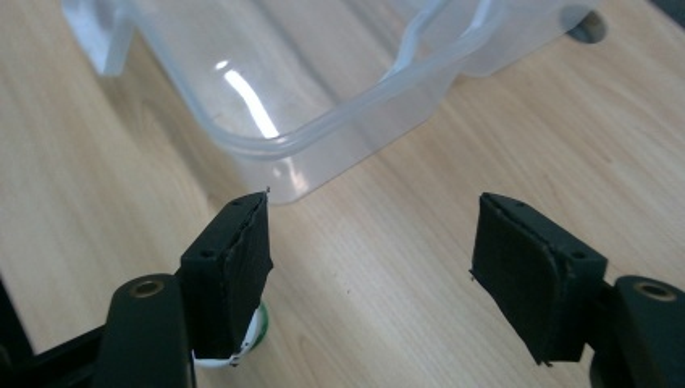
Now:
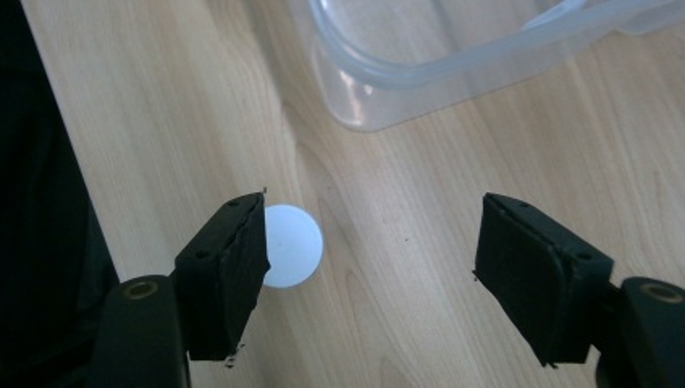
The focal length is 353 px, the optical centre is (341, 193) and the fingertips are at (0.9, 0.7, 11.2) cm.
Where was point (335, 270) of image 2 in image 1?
[287, 340]
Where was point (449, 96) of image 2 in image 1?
[351, 153]
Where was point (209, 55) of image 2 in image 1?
[134, 172]
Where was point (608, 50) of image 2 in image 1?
[472, 91]
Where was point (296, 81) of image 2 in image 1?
[217, 175]
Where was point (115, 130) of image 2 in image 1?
[50, 258]
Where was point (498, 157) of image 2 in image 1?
[410, 196]
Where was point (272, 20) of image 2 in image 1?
[186, 130]
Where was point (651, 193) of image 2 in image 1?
[549, 193]
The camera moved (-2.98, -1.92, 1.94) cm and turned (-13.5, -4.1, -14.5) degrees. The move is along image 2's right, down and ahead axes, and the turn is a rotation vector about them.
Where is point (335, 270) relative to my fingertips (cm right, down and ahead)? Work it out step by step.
Match in image 1: (287, 340)
Lens distortion: small
With the camera's turn undone = (287, 340) rotated by (13.5, 4.1, 14.5) degrees = (292, 236)
Parallax in x = 292 - 335 = -43 px
Pixels from centre = 292 - 341 = -49 px
Depth = (focal length * move right - pixels from centre * move ahead) / parallax = (353 * (-2.98) - (-49) * 1.94) / (-43) = (-1051.94 - (-95.06)) / (-43) = -956.88 / (-43) = 22.3 cm
Right of the camera = (x - centre x) * depth / focal length = (335 - 341) * 22.3 / 353 = -0.4 cm
Down from the camera = (y - centre y) * depth / focal length = (270 - 193) * 22.3 / 353 = 4.9 cm
Offset = (right, down, depth) - fingertips = (-0.4, 4.9, 22.3) - (0.9, 0.7, 11.2) = (-1.3, 4.2, 11.1) cm
Between the fingers? no
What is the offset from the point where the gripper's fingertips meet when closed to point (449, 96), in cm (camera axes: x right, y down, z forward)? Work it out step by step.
Match in image 1: (351, 153)
Lens distortion: small
With the camera's turn undone = (351, 153) rotated by (13.5, 4.1, 14.5) degrees = (399, 73)
Parallax in x = 399 - 449 = -50 px
Pixels from centre = 399 - 341 = 58 px
Depth = (focal length * move right - pixels from centre * move ahead) / parallax = (353 * (-2.98) - 58 * 1.94) / (-50) = (-1051.94 - 112.52) / (-50) = -1164.46 / (-50) = 23.3 cm
Right of the camera = (x - centre x) * depth / focal length = (449 - 341) * 23.3 / 353 = 7.1 cm
Down from the camera = (y - centre y) * depth / focal length = (96 - 193) * 23.3 / 353 = -6.4 cm
Offset = (right, down, depth) - fingertips = (7.1, -6.4, 23.3) - (0.9, 0.7, 11.2) = (6.2, -7.1, 12.1) cm
Between the fingers? no
